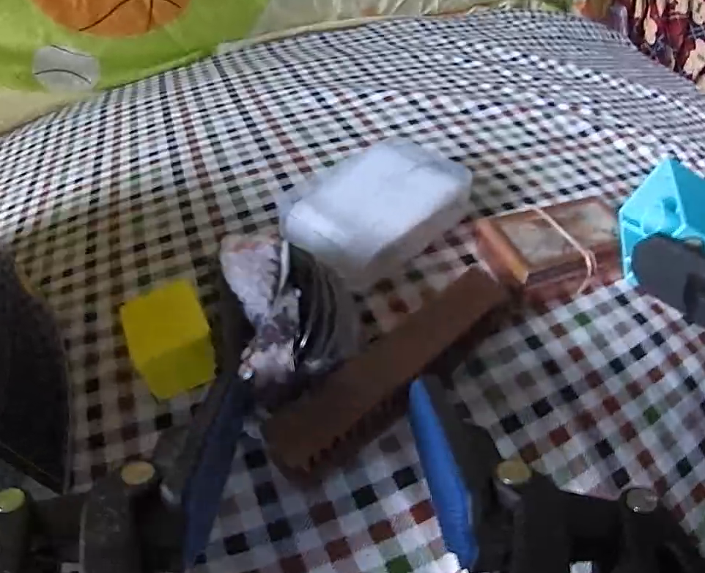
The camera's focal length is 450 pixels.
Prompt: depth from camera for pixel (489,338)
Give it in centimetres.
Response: 16.2

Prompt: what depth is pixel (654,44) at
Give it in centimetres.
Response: 53.4

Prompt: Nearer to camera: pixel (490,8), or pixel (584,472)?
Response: pixel (584,472)

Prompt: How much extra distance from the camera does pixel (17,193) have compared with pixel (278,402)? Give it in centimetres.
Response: 13.0

